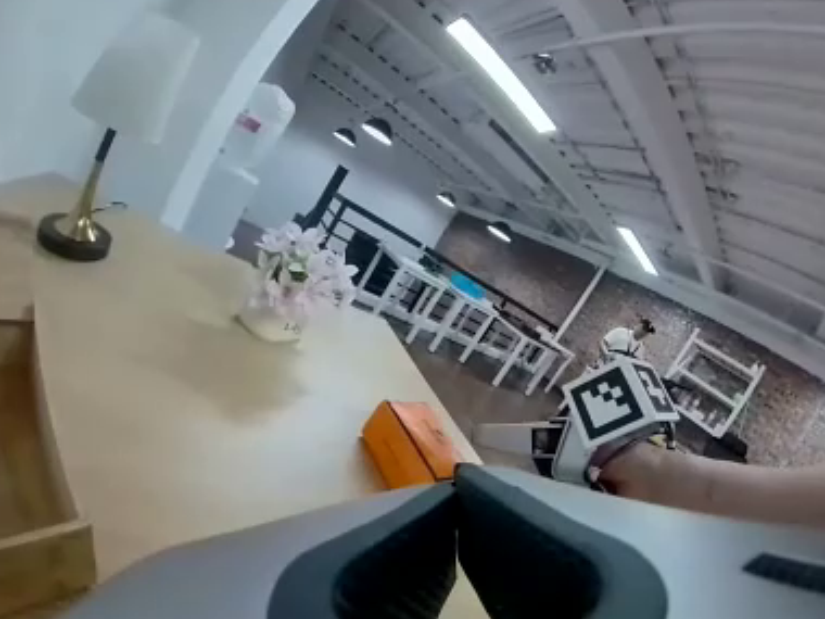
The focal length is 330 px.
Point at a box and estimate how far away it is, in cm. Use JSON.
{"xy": [411, 448], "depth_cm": 39.0}
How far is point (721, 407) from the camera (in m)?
3.443
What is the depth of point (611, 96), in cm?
237.4
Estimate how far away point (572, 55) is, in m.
2.175
